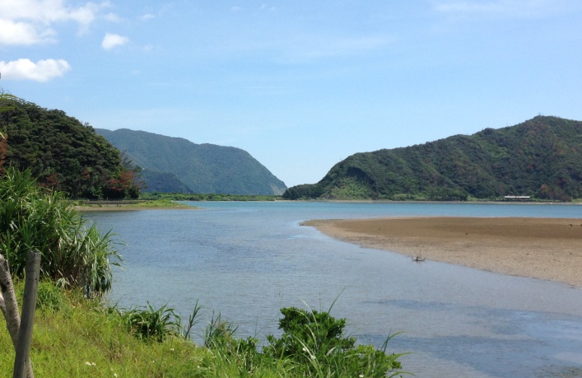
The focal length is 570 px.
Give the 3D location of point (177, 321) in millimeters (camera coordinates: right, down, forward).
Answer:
(-2101, 2445, 10423)

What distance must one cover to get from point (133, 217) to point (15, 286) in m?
54.3

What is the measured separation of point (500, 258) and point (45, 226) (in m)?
21.1

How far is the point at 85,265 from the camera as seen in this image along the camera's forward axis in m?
11.3

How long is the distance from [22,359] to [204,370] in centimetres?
230

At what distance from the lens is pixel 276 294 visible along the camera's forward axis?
16.3m

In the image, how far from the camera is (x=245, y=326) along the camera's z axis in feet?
39.0

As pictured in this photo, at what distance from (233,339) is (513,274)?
16.1 m

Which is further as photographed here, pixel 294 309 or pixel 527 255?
pixel 527 255

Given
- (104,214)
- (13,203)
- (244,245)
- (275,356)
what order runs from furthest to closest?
(104,214) → (244,245) → (13,203) → (275,356)

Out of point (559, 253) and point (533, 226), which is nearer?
point (559, 253)

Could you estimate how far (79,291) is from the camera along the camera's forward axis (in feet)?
35.3

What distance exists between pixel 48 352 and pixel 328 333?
3.55 meters

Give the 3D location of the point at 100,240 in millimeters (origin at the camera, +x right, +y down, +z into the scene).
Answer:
(-4093, 1112, 11975)

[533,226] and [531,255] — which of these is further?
[533,226]

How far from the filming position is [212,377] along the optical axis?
577cm

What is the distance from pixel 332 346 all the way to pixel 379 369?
109 centimetres

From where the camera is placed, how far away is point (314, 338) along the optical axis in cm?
725

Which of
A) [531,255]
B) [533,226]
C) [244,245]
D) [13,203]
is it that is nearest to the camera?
[13,203]

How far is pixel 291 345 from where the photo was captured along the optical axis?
741 cm

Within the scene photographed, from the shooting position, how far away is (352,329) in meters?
12.1

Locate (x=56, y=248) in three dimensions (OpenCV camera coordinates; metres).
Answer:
(-4.65, 1.18, 11.05)

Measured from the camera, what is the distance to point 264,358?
6.86 metres
